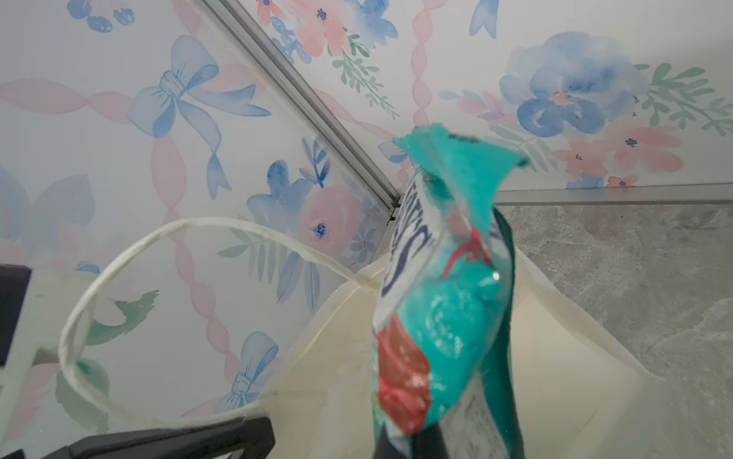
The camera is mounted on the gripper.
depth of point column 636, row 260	415mm
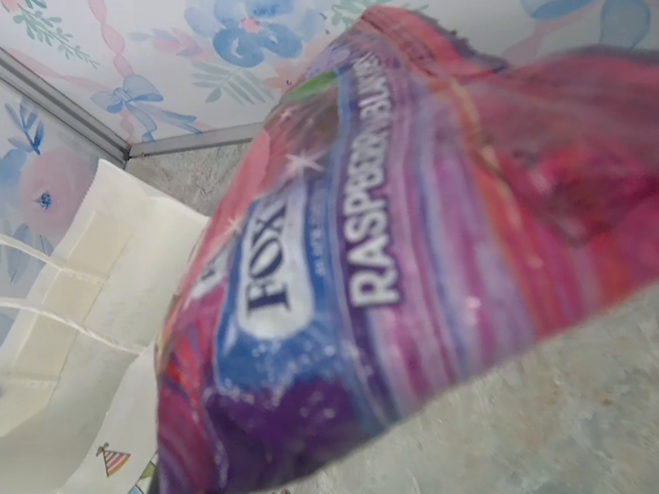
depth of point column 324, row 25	482mm
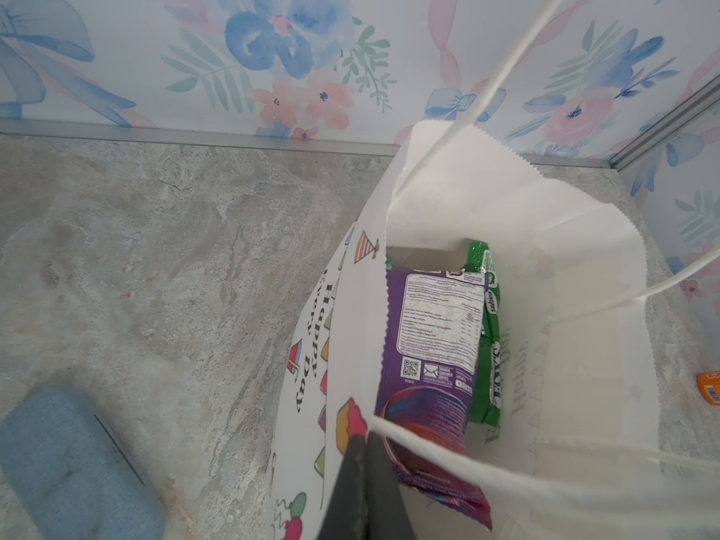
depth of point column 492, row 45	425mm
